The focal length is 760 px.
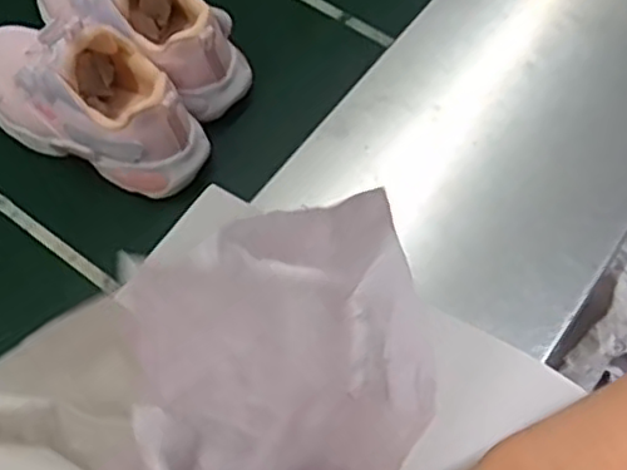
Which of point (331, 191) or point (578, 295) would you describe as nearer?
point (578, 295)

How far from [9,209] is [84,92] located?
0.363 feet

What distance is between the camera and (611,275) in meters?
0.767

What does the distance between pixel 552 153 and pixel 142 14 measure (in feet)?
1.125

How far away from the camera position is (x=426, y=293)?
0.538 meters

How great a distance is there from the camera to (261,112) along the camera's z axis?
2.098 feet

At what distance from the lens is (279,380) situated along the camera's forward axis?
0.213 metres

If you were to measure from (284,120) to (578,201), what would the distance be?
0.239 meters

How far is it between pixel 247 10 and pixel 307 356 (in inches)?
21.39

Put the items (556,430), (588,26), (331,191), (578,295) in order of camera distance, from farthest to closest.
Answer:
(588,26), (331,191), (578,295), (556,430)

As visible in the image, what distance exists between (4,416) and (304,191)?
35.1 centimetres

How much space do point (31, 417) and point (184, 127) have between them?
357 millimetres

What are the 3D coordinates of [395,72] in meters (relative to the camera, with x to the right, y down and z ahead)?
(0.065, -0.130, 0.610)

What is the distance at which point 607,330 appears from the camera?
0.747 metres

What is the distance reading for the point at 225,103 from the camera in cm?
62.5

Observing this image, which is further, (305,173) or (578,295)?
(305,173)

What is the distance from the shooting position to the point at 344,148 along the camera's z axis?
586 millimetres

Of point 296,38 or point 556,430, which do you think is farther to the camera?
point 296,38

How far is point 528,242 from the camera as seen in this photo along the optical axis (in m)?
0.546

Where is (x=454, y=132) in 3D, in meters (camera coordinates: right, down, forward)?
(0.109, -0.079, 0.591)

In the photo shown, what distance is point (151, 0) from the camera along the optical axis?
623 mm

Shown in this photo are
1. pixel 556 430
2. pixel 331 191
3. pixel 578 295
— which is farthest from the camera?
pixel 331 191

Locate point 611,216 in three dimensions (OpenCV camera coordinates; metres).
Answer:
(0.216, -0.014, 0.555)
